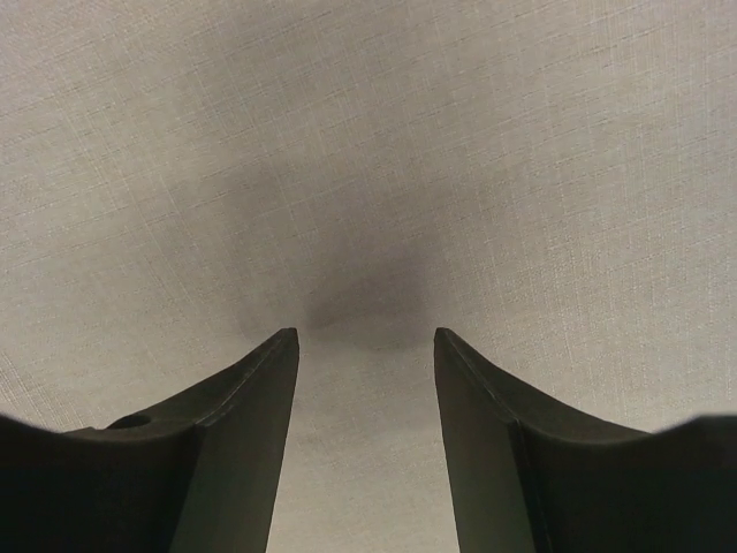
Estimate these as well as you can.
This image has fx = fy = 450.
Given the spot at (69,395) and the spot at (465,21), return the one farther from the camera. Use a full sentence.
In this photo, of the spot at (69,395) and the spot at (465,21), the more distant one is the spot at (69,395).

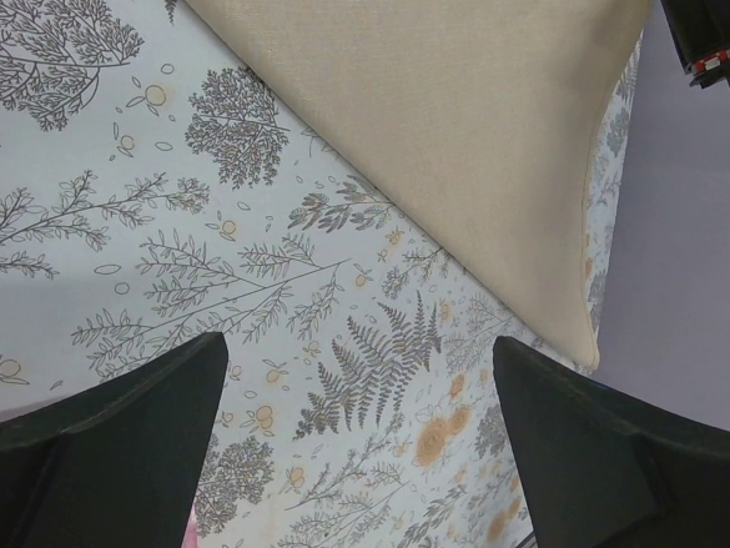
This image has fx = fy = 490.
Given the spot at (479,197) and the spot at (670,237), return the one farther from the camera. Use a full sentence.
In this photo, of the spot at (479,197) and the spot at (670,237), the more distant one is the spot at (670,237).

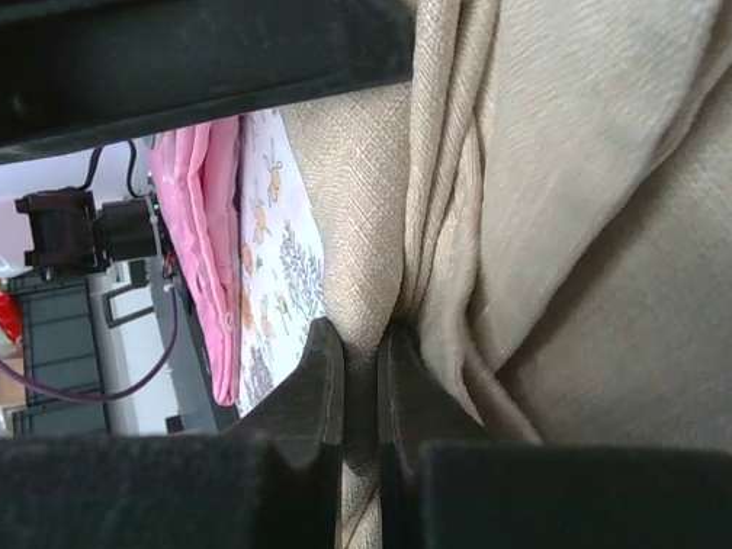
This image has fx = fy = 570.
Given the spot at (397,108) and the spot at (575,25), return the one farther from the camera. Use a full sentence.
In this photo, of the spot at (397,108) and the spot at (575,25), the more distant one is the spot at (397,108).

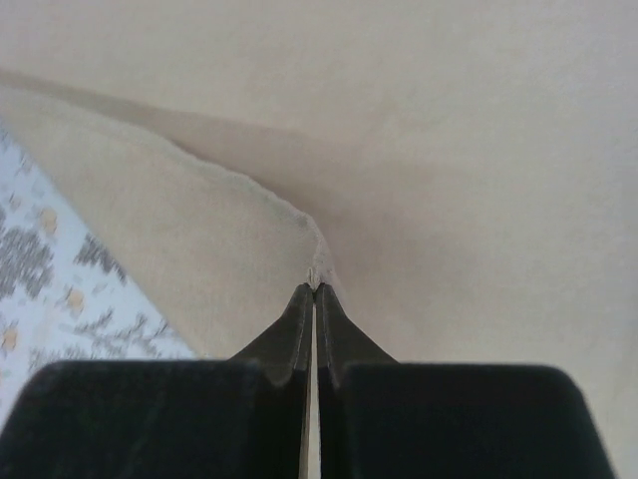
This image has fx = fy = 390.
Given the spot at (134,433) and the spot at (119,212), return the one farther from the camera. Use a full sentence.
In this photo, of the spot at (134,433) and the spot at (119,212), the more distant one is the spot at (119,212).

